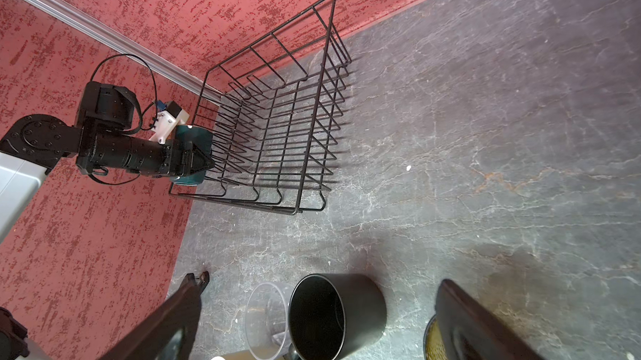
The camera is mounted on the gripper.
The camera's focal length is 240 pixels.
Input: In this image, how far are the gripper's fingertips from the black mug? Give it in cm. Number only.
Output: 27.5
